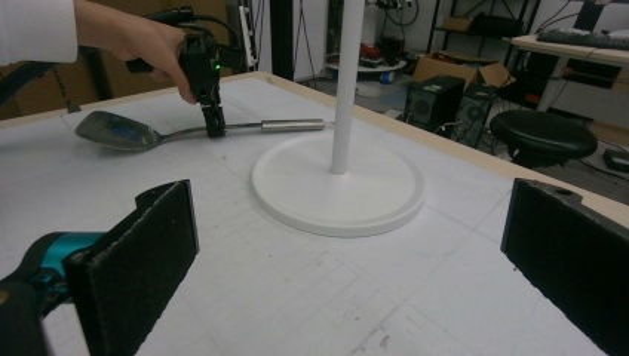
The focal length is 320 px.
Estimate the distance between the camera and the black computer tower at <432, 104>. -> 166.8 cm
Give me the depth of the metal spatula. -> 43.0 cm
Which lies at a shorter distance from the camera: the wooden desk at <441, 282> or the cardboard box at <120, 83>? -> The wooden desk
